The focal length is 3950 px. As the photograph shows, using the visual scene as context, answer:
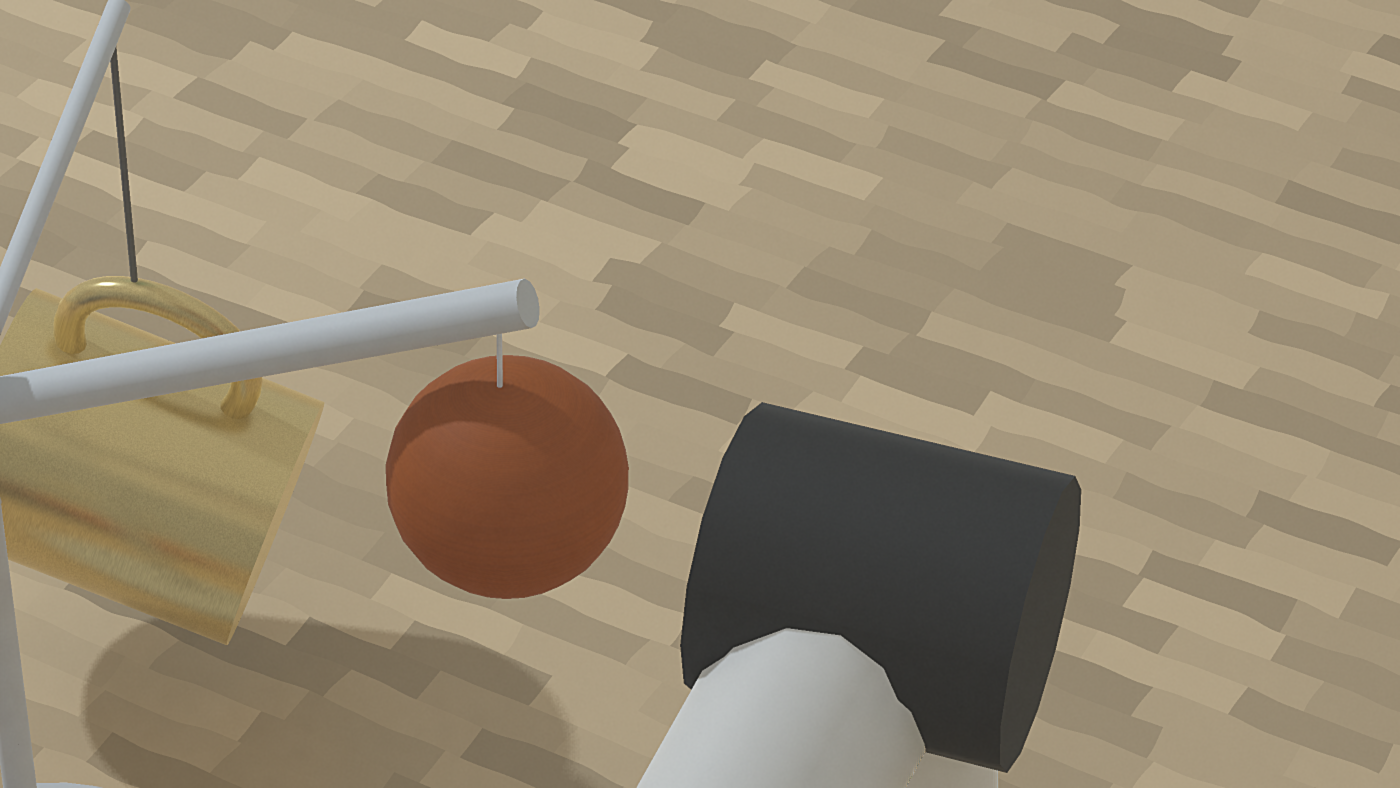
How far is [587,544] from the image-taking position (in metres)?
1.066

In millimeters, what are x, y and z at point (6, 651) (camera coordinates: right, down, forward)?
(-205, 76, 1166)

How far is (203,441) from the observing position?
125.5cm

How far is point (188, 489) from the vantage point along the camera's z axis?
1251 mm

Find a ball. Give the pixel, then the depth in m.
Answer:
(507, 477), 1.049 m

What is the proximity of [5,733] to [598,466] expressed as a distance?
0.776ft

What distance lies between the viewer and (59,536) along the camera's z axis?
125.8cm

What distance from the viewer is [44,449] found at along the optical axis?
4.095ft

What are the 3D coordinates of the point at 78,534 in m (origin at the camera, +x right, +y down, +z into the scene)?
(-0.198, 0.045, 1.256)

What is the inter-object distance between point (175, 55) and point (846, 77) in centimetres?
27.5

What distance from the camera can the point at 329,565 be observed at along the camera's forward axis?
1.386 meters

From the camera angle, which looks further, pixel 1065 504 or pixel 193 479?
pixel 193 479

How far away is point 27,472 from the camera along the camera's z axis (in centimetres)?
124.9

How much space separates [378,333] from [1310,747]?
0.425 m

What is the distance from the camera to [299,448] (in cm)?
126.2

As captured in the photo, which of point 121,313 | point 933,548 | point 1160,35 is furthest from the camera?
point 1160,35

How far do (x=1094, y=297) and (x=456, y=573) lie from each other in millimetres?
501

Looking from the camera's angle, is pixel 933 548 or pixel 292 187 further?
pixel 292 187
